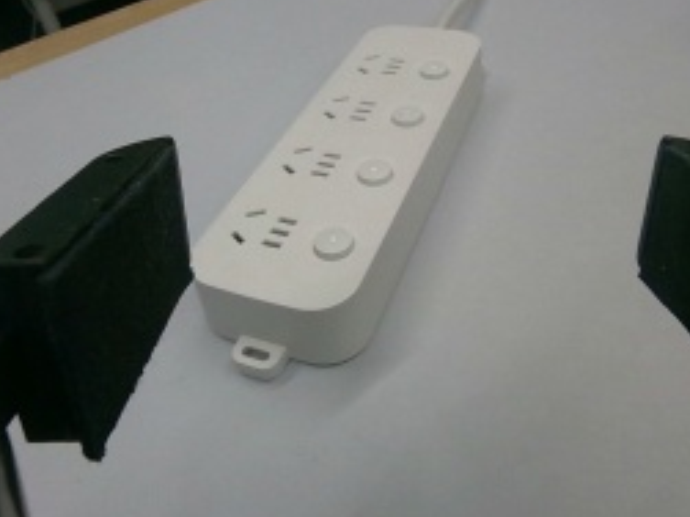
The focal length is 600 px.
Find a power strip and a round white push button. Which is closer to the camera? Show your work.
Power strip: pixel (303, 248), depth ≈ 22.0 cm
Round white push button: pixel (375, 171), depth ≈ 24.8 cm
Comparison: 22.0 < 24.8
Answer: power strip
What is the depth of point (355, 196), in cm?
24.0
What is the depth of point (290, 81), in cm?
37.7
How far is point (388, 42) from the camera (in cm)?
33.6
